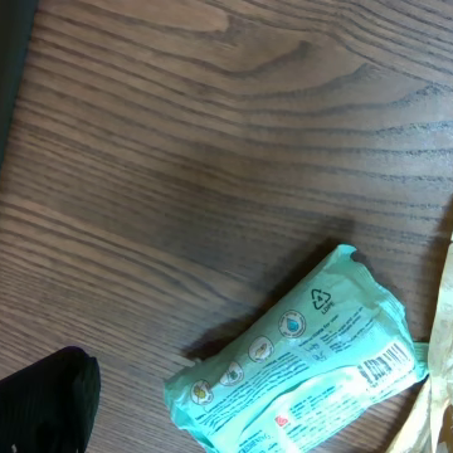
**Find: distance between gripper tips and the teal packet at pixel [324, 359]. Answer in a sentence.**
The separation between the fingertips and the teal packet at pixel [324, 359] measures 10.3 cm.

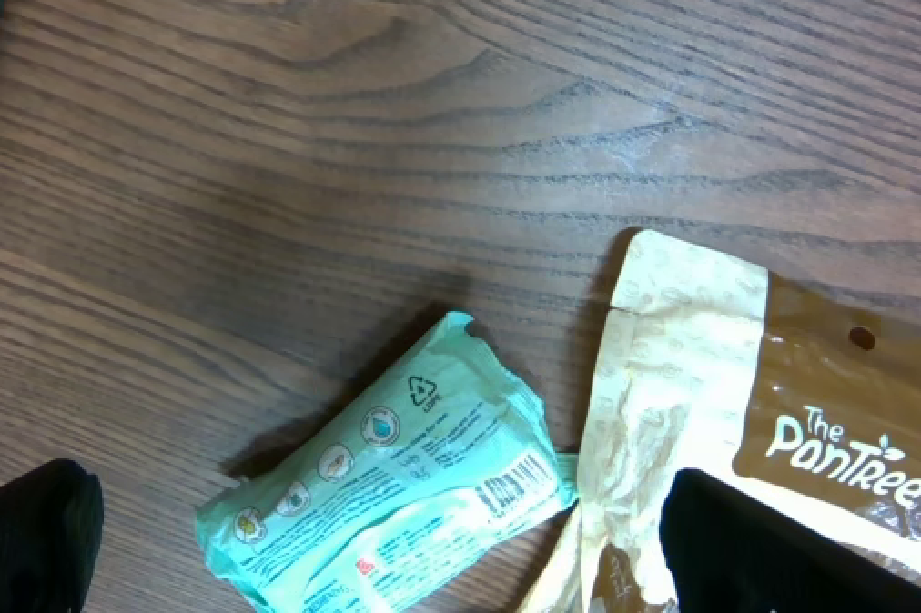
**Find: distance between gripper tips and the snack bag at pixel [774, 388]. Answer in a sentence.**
The separation between the fingertips and the snack bag at pixel [774, 388] measures 14.0 cm.

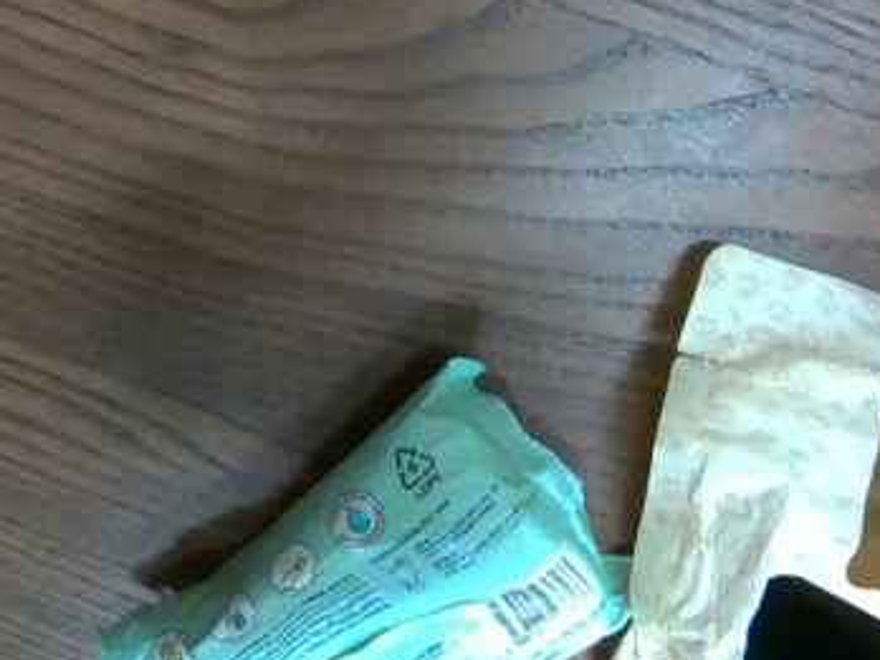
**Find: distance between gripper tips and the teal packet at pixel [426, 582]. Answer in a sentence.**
The separation between the fingertips and the teal packet at pixel [426, 582] measures 10.5 cm.

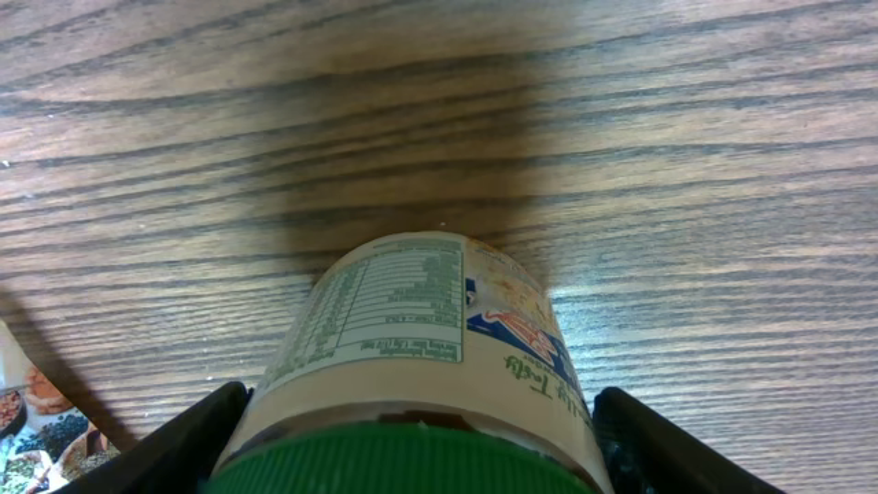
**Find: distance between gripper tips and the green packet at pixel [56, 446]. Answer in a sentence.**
The separation between the fingertips and the green packet at pixel [56, 446] measures 11.5 cm.

